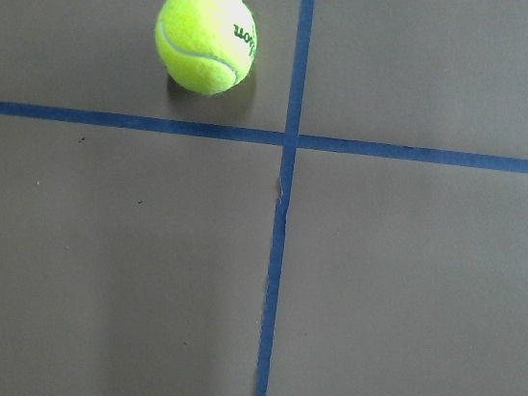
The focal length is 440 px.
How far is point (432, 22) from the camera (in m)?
0.33
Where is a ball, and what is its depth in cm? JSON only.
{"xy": [204, 37], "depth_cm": 27.0}
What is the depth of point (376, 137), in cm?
33.4
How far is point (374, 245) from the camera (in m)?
0.34
